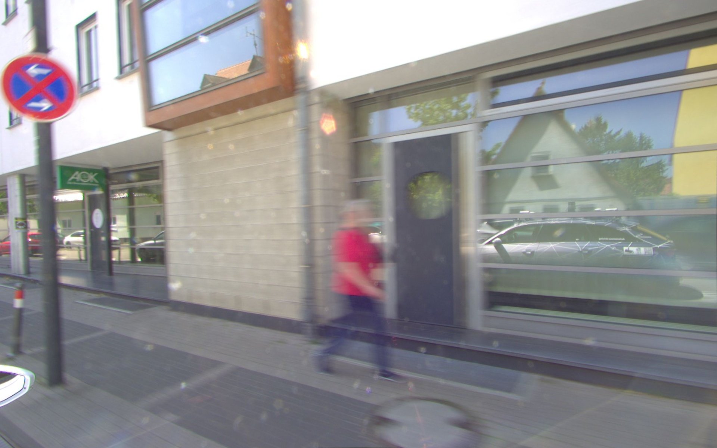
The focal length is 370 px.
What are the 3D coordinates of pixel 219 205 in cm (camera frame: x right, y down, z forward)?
(-213, -38, 559)

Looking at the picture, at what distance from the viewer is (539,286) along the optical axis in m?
4.03

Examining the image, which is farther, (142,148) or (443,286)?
(142,148)

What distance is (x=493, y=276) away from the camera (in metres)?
4.28

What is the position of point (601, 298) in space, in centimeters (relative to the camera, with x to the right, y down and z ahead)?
(249, 67, 376)

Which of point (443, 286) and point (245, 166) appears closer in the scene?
point (443, 286)

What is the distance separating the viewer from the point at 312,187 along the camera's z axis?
458 centimetres

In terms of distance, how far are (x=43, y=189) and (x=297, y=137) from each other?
1247 cm

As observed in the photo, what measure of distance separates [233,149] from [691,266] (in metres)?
5.45

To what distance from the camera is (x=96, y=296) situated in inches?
296

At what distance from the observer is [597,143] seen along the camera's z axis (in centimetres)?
372

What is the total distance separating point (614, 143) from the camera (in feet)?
11.9

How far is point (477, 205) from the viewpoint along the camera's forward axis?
4132mm

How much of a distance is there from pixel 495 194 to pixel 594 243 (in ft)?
3.61

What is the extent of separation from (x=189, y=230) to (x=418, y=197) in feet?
12.4

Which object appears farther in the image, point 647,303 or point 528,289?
point 528,289

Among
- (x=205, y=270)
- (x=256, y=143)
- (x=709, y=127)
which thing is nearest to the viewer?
(x=709, y=127)

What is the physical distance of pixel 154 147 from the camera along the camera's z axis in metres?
7.79

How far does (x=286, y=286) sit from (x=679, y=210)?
4.28 m

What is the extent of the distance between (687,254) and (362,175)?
143 inches

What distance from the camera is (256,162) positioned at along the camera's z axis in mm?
5103

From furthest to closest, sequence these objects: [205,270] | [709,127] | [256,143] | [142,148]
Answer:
1. [142,148]
2. [205,270]
3. [256,143]
4. [709,127]

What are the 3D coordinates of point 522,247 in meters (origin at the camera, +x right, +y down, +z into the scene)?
(1.85, 0.18, 4.13)
